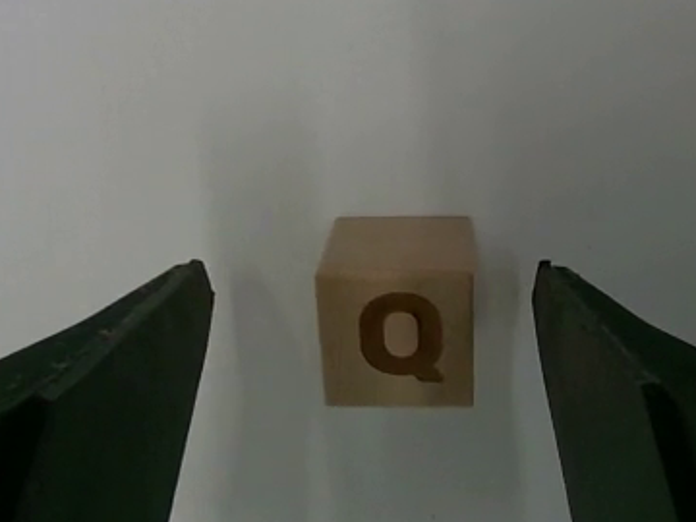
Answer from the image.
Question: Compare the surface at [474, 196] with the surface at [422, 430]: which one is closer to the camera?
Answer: The surface at [474, 196].

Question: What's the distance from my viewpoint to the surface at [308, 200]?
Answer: About 16.5 centimeters.

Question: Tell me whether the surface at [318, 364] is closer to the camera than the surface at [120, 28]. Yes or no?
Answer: No.

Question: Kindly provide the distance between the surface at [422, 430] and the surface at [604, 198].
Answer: About 7.1 centimeters.

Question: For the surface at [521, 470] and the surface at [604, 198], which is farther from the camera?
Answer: The surface at [521, 470].

